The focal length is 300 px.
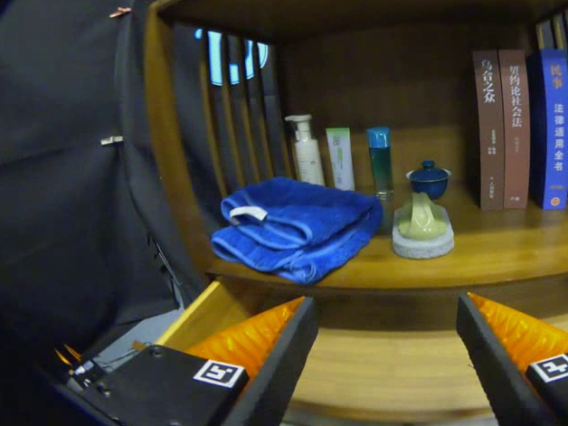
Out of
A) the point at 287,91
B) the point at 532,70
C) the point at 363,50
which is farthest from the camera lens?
the point at 287,91

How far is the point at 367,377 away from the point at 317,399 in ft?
0.215

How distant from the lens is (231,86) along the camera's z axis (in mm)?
421

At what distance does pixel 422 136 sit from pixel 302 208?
0.312m

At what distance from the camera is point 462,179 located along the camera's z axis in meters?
0.486

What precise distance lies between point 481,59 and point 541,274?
321 millimetres

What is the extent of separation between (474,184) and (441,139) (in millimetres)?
118

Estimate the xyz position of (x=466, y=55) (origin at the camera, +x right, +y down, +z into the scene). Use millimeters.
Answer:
(309, -332, 389)

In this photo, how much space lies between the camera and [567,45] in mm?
208

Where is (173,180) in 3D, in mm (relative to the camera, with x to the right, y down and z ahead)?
(-133, -38, 331)

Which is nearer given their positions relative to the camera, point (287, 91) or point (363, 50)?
point (363, 50)

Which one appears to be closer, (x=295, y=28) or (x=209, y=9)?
(x=209, y=9)

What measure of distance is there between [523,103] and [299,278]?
14.88 inches

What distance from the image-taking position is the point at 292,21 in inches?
15.37

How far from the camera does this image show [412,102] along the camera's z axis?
47.6cm

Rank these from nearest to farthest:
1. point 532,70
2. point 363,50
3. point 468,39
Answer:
point 532,70
point 468,39
point 363,50

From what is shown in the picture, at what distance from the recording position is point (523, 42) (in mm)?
321

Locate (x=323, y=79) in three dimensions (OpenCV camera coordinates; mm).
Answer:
(63, -306, 538)

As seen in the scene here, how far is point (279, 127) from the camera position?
58.1cm

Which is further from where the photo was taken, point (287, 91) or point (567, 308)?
point (287, 91)

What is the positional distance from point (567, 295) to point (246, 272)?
16.49 inches

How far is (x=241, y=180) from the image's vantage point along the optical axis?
0.460 meters

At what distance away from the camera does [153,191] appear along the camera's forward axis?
125.9 centimetres
